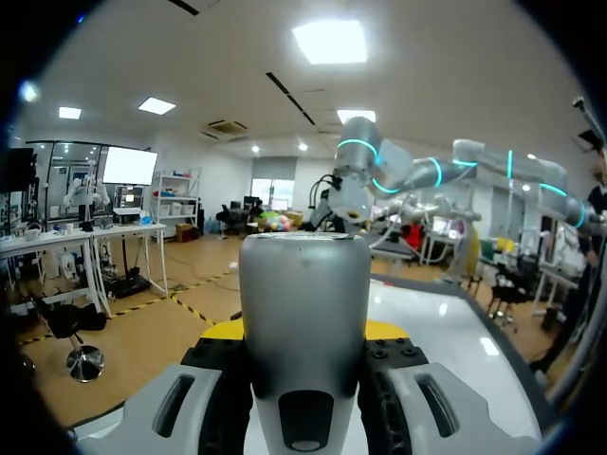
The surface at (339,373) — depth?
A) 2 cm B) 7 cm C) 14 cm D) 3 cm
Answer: B) 7 cm
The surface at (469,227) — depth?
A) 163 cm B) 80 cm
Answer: A) 163 cm
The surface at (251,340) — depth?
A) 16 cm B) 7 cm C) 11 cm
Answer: B) 7 cm
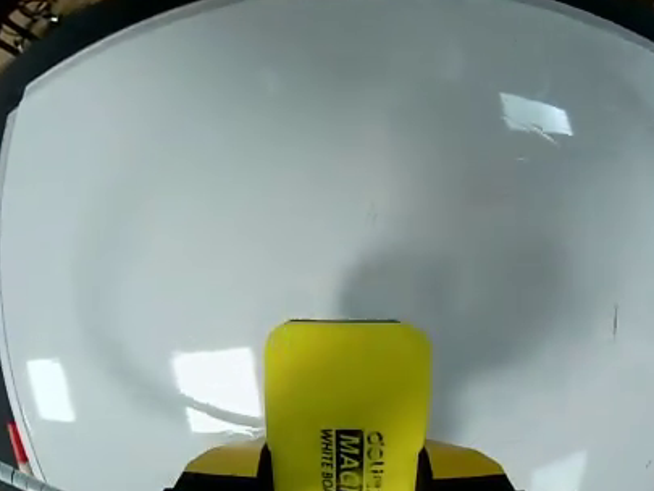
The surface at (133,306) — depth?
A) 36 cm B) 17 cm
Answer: B) 17 cm
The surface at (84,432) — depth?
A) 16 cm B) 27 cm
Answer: A) 16 cm
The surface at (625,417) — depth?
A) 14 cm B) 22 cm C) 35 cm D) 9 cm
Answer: A) 14 cm
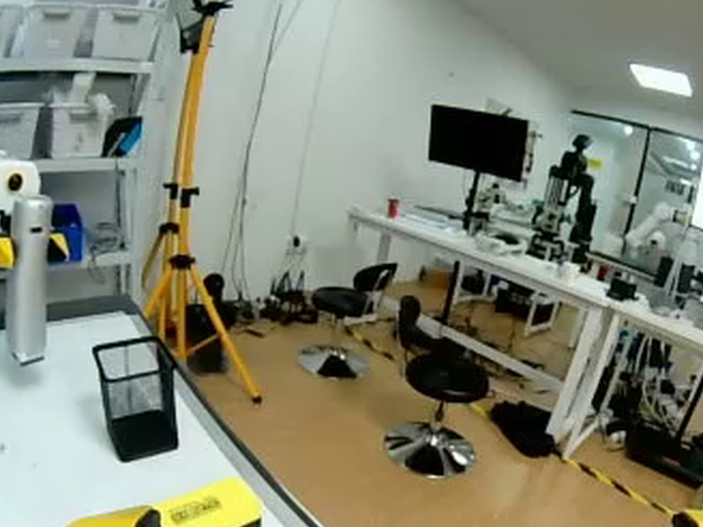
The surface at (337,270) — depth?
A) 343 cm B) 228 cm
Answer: A) 343 cm
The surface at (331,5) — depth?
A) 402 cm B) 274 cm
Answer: B) 274 cm
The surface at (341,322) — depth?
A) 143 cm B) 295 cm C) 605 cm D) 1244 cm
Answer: B) 295 cm
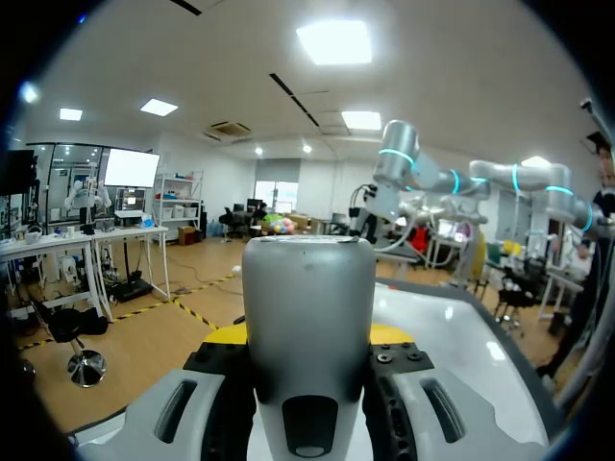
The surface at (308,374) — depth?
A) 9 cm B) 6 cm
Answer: B) 6 cm
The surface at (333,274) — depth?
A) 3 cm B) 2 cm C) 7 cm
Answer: C) 7 cm
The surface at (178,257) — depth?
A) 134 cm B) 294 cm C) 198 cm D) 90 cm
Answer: B) 294 cm
